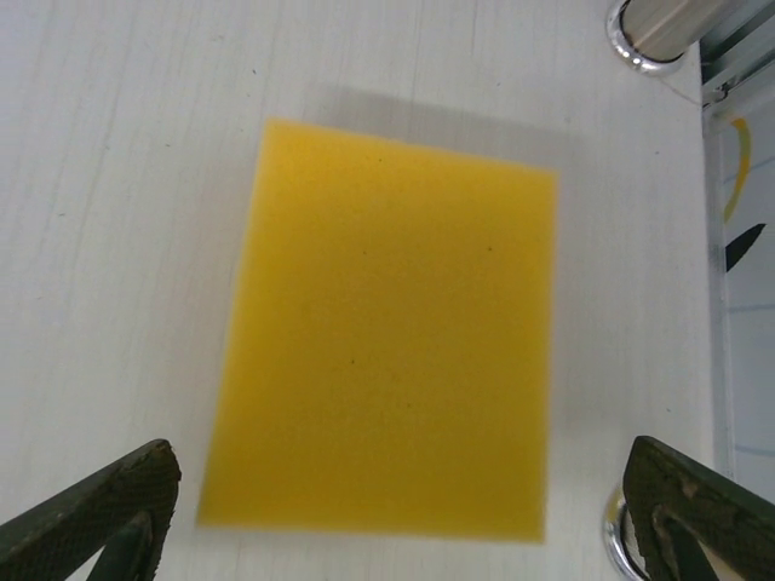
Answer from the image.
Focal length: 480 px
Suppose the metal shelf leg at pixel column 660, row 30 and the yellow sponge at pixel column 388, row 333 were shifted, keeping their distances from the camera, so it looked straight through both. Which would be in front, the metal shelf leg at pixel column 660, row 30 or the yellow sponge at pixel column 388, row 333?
the yellow sponge
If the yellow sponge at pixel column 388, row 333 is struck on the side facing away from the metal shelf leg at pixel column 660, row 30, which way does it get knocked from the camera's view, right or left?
right
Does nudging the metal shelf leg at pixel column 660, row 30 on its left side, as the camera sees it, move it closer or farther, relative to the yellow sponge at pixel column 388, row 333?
farther
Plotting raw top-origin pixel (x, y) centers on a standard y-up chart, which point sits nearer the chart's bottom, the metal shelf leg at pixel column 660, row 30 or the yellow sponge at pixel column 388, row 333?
the metal shelf leg
